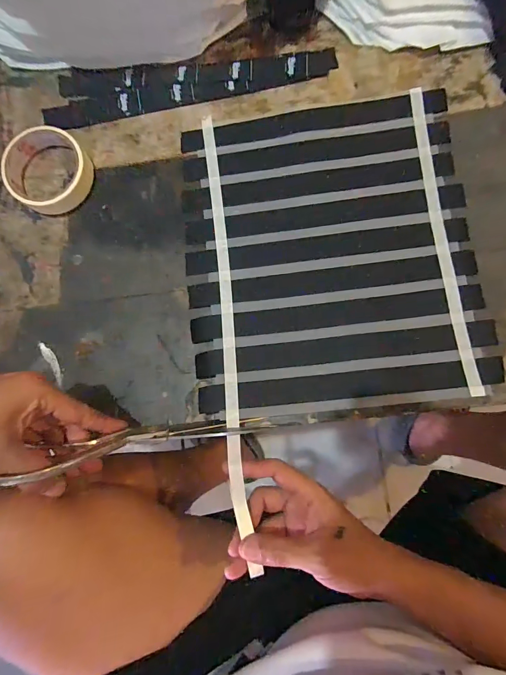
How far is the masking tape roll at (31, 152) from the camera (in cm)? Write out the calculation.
Endpoints: (0, 170), (94, 170)
True size ≈ 10.5 cm
Size in the image = 94 - 0 = 94 px
Focal length ≈ 350 px
Distance from the camera = focal length × true size / size in the image = 350 × 10.5 / 94 = 39.1 cm
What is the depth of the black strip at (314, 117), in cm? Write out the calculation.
Endpoints: (180, 142), (447, 99)
True size ≈ 30.3 cm
Size in the image = √((447 - 180)² + (142 - 99)²) = 270 px
Distance from the camera = focal length × true size / size in the image = 350 × 30.3 / 270 = 39.3 cm
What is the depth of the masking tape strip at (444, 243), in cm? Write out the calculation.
Endpoints: (411, 89), (477, 397)
True size ≈ 32.0 cm
Size in the image = √((477 - 411)² + (397 - 89)²) = 315 px
Distance from the camera = focal length × true size / size in the image = 350 × 32.0 / 315 = 35.6 cm
